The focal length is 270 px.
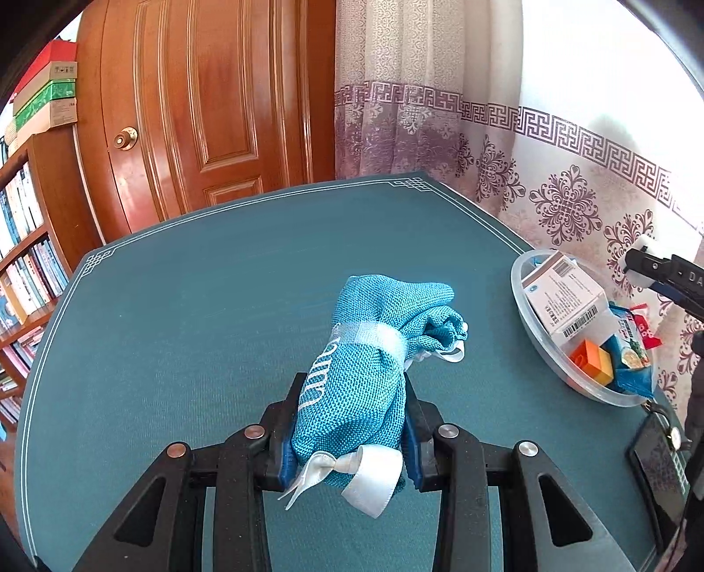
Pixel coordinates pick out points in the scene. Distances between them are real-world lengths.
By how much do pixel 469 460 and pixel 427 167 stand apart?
0.614m

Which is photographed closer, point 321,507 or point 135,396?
point 321,507

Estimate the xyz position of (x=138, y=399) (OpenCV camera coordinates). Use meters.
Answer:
(-0.188, 0.079, 0.171)

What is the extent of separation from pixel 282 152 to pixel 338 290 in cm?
68.3

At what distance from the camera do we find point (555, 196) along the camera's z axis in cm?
32.0

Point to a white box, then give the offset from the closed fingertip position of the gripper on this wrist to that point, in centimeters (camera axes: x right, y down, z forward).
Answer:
[566,302], offset (18.2, -4.1, 5.0)

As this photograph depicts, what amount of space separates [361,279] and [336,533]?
0.487ft

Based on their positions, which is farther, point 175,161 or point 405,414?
point 175,161

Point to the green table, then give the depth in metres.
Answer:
(198, 308), 0.249 metres

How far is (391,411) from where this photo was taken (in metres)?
0.089

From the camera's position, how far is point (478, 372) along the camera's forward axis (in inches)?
7.97

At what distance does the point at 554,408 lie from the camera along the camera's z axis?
0.172m

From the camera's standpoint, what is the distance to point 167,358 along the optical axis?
204 millimetres

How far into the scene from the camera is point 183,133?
543 millimetres

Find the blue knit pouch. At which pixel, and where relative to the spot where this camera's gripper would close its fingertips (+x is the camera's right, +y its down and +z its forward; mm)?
(365, 365), offset (4, -15, -39)

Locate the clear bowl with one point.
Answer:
[528, 326]

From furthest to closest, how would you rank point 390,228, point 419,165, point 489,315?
point 419,165, point 390,228, point 489,315

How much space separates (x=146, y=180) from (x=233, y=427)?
82.6cm

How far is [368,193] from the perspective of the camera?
17.78 inches

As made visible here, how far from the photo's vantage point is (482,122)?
42.9 centimetres

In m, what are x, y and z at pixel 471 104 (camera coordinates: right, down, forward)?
(0.253, -0.440, 0.419)
